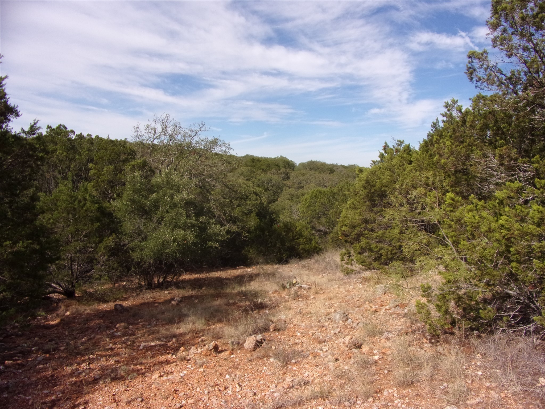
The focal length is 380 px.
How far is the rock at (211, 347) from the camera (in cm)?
445.0
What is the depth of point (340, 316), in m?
5.78
